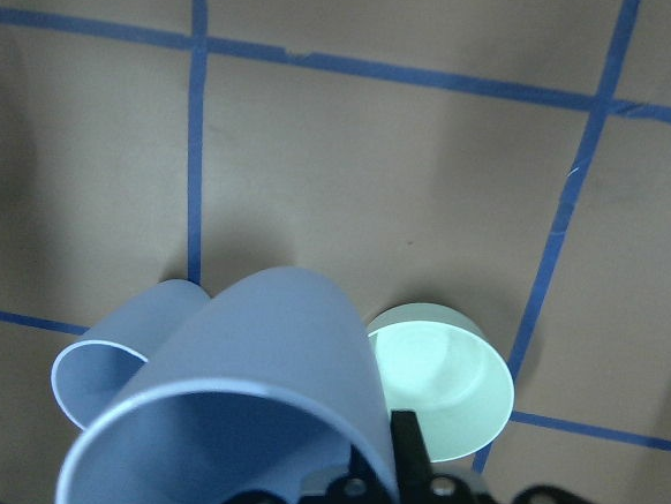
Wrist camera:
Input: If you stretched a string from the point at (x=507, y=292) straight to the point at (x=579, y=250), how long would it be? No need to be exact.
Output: 5 cm.
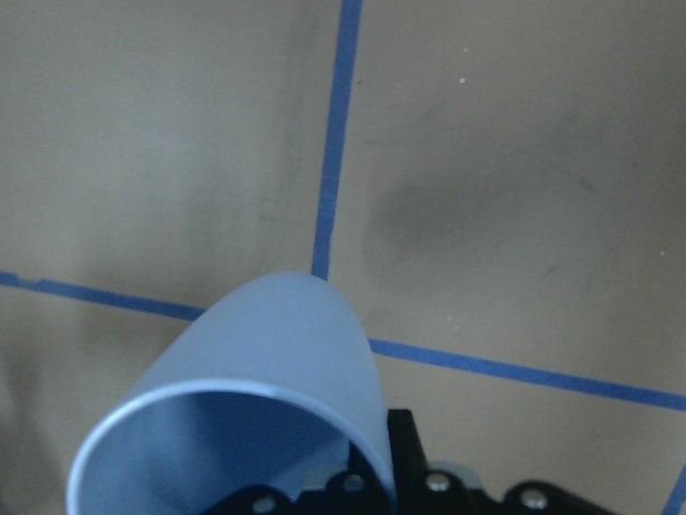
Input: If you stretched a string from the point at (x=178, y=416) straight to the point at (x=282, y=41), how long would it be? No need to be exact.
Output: 18 cm.
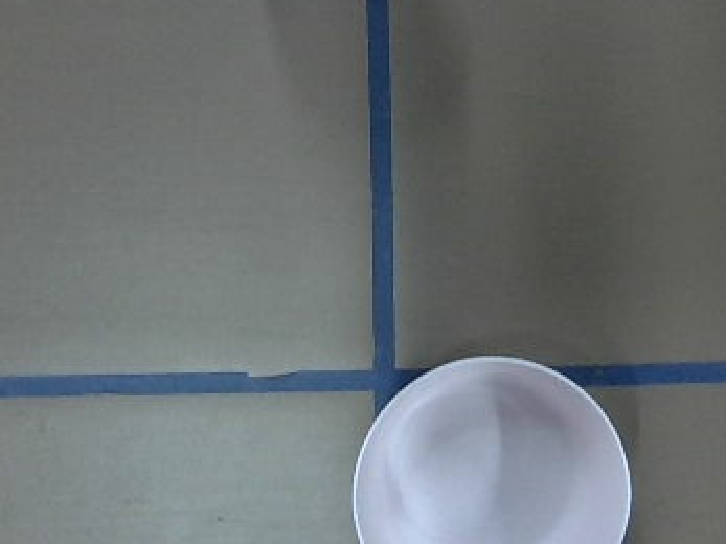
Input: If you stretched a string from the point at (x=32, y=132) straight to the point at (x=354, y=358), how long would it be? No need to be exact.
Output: 18 cm.
